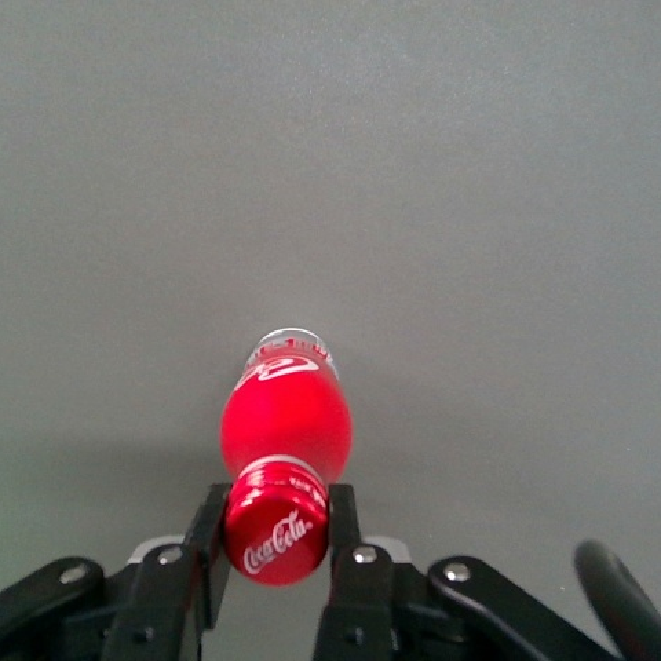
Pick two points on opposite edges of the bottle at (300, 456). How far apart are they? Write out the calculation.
Actual size ≈ 4.3 cm
Edges: (223, 456), (347, 456)
Size in pixels = 347 - 223 = 124 px
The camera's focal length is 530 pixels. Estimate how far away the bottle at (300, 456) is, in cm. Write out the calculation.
Depth = focal length * actual size / size in pixels = 530 * 4.3 / 124 = 18.4 cm
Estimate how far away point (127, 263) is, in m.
0.309
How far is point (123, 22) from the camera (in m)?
0.286
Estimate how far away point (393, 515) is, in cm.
33.3
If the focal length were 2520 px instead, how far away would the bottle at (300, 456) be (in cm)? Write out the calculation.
Depth = focal length * actual size / size in pixels = 2520 * 4.3 / 124 = 87.4 cm
